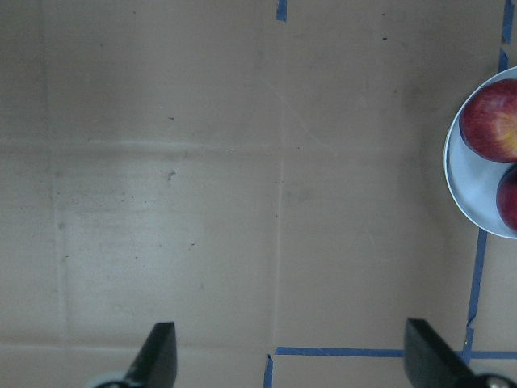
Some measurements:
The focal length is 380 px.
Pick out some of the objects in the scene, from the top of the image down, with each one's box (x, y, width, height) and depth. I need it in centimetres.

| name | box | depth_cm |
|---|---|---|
| blue tape | [498, 48, 10, 25] | 39.0 |
| white bowl | [443, 67, 74, 172] | 40.3 |
| red apple | [460, 79, 57, 83] | 33.9 |
| blue tape | [467, 228, 20, 99] | 42.2 |
| blue tape | [460, 327, 14, 38] | 44.6 |
| blue tape | [275, 348, 129, 10] | 44.6 |
| blue tape | [472, 351, 45, 9] | 44.5 |

